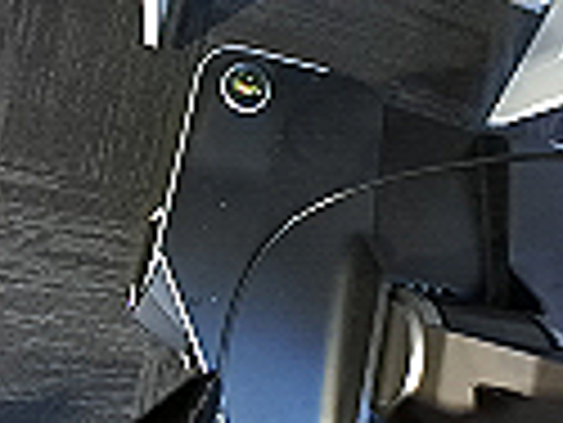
Work out which of the spot at (542,231) and the spot at (222,254) is closer to the camera. The spot at (222,254).
What's the depth to the spot at (326,78)? 0.486 meters.
Along the camera's depth axis, how much farther is the spot at (439,141) than the spot at (222,263)? 0.171 meters.
how far is the spot at (281,92) from the spot at (222,263) in real life 0.205 meters.
Quick one: depth of the spot at (128,362)? 0.644 meters.
How far into the scene is the spot at (281,92), counting from the camera? 0.462 meters.
So how far is the spot at (222,254) from the spot at (439,141)? 0.356 meters.
